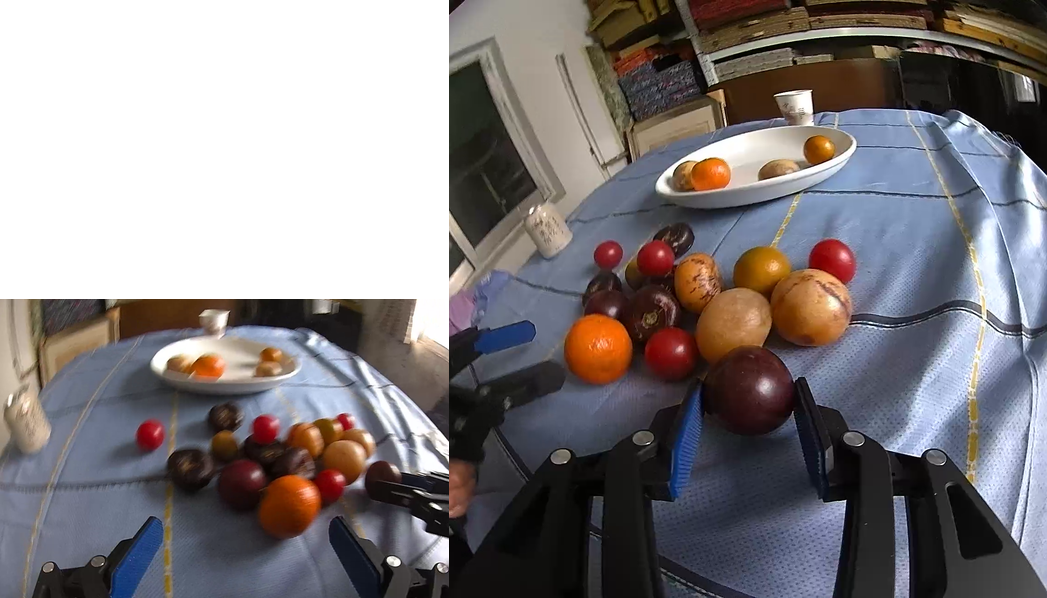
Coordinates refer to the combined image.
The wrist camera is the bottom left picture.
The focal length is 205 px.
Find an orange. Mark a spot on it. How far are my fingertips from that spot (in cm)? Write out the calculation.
Where the fingertips would meet: pixel (245, 515), depth ≈ 13.1 cm
Orange: pixel (288, 505), depth ≈ 12.7 cm
Ahead = object depth − fingertip depth = 12.7 − 13.1 = -0.4 cm
Right of the fingertips ≈ 2.8 cm
Down from the fingertips ≈ -0.7 cm
Total distance = √(ahead² + right² + down²) = √((-0.4)² + 2.8² + (-0.7)²) = 2.9 cm
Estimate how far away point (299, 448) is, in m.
0.179
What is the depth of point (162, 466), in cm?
19.1
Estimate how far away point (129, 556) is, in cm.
7.0
